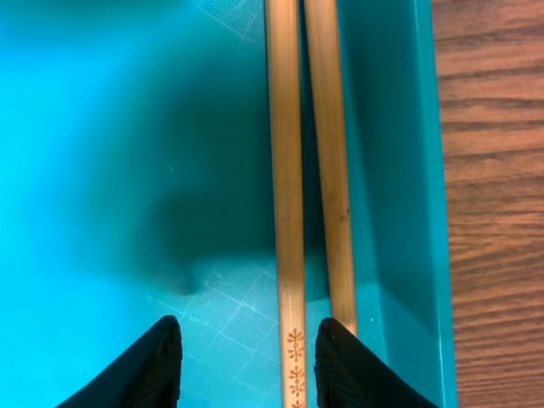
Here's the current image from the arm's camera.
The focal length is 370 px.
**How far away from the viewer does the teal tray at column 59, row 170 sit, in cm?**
Maybe 9.6 centimetres.

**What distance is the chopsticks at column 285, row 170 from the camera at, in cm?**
Roughly 9.3 centimetres.

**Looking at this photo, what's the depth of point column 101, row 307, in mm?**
I'd say 109 millimetres.

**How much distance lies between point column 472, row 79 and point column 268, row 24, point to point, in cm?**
Around 5.3 centimetres.

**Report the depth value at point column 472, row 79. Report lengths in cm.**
9.6 centimetres from the camera.

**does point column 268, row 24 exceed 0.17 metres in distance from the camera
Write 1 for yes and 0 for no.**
0

